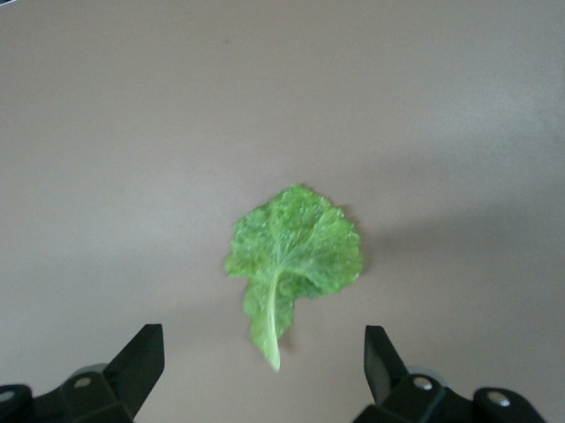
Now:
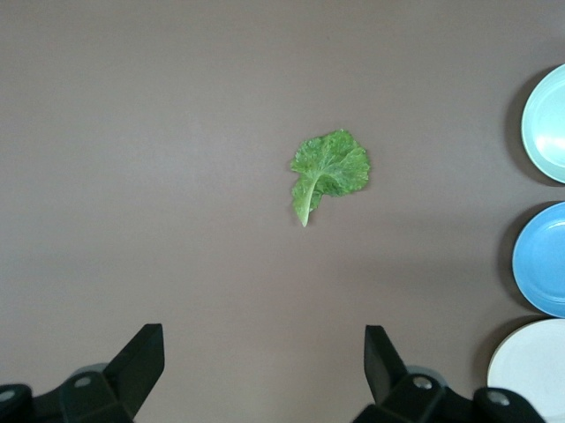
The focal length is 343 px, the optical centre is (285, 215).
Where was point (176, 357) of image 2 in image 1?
out of view
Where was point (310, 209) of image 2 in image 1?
[279, 333]
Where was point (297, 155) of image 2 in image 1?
[233, 246]
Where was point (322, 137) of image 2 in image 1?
[265, 207]
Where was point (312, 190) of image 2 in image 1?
[274, 301]
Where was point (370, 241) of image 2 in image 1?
hidden
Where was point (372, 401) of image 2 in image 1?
on the gripper
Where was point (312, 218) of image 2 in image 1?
[289, 341]
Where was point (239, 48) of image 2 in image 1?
[94, 101]
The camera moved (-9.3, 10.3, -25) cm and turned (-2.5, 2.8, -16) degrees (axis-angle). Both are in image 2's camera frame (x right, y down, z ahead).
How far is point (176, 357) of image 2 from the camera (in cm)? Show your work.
In image 1: out of view, so can't triangulate
Estimated depth ≈ 64.3 cm
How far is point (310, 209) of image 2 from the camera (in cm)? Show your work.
In image 1: (279, 333)
Lens distortion: small
Corrected for the turn = (279, 333) rotated by (2.5, -2.8, 16) degrees = (233, 309)
Shift in y = 309 - 209 = 100 px
Pixels from centre = 309 - 215 = 94 px
Depth = (focal length × move down - pixels from centre × move ahead) / shift = (343 × 10.3 - 94 × (-25)) / 100 = (3532.9 - (-2350)) / 100 = 5882.9 / 100 = 58.8 cm
